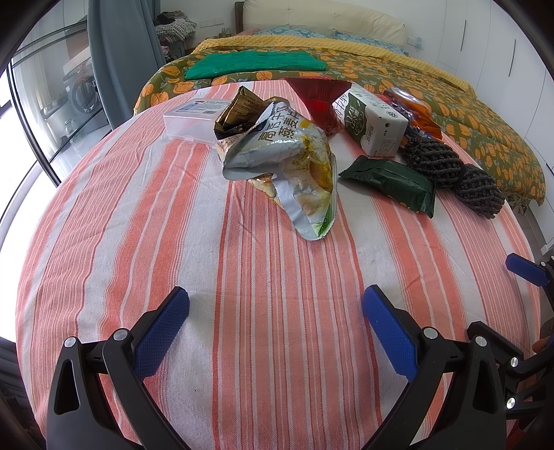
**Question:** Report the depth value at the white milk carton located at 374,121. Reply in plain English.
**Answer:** Around 165 millimeters.

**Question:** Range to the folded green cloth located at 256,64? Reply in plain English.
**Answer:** It's 396 millimeters away.

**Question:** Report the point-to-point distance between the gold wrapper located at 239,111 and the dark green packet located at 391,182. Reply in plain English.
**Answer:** Around 137 millimeters, point to point.

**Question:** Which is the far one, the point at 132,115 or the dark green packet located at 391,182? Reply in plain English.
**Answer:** The point at 132,115 is deeper.

